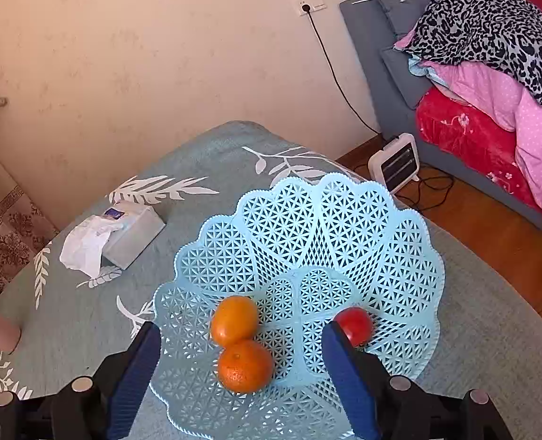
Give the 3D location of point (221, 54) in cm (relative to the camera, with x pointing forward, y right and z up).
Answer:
(107.8, -18.6, 71.0)

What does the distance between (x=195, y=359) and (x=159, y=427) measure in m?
0.07

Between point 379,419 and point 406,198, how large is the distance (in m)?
1.36

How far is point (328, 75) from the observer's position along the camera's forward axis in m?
1.32

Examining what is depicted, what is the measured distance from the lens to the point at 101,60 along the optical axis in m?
0.88

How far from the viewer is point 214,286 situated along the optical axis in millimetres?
255

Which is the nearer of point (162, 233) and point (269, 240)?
point (269, 240)

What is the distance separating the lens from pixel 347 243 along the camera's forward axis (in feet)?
0.77

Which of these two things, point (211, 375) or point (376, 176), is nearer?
point (211, 375)

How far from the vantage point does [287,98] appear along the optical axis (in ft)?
4.24

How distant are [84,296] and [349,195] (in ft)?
1.25

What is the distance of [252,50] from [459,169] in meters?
1.07

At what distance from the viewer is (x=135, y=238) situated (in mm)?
368

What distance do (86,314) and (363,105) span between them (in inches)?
62.56

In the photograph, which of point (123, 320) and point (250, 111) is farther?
point (250, 111)

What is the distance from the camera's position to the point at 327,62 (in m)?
1.28

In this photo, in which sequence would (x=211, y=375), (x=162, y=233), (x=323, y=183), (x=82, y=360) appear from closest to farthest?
(x=211, y=375) → (x=323, y=183) → (x=82, y=360) → (x=162, y=233)

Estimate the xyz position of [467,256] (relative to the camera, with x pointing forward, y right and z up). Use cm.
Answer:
(19.4, 15.9, -2.4)

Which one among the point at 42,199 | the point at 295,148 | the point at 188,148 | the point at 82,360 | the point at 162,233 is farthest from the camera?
the point at 42,199

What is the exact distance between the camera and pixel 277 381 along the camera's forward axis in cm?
18.7

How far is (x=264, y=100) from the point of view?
1253 millimetres

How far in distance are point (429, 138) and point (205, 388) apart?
1.42 meters

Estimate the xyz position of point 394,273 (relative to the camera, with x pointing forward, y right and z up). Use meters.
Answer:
(0.189, 0.087, -0.035)
